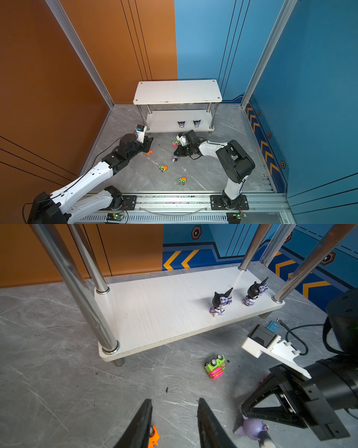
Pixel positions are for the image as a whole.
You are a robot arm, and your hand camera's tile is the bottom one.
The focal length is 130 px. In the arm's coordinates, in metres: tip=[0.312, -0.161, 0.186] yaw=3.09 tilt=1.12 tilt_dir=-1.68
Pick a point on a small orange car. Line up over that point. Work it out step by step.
Small orange car: pixel (154, 436)
Going straight down, the gripper lands at: (162, 424)
Offset right in the picture ≈ -0.012 m
Offset up in the picture ≈ -0.018 m
Picture right, in the arm's axes = (cos(yaw), sin(yaw)) = (cos(3.09), sin(3.09)) = (-0.999, 0.052)
Picture up, in the arm's axes = (-sin(yaw), cos(yaw)) = (-0.052, -0.999)
Move = offset right * picture right + offset up * picture up = -0.012 * (-0.999, 0.052) + (-0.018) * (-0.052, -0.999) = (0.013, 0.017) m
Goal = tip + move = (0.312, -0.161) + (0.013, 0.017) = (0.325, -0.144) m
Length of the move = sqrt(0.013^2 + 0.017^2) = 0.021 m
Lined up before moving (within 0.02 m)? 0.021 >= 0.02, so no
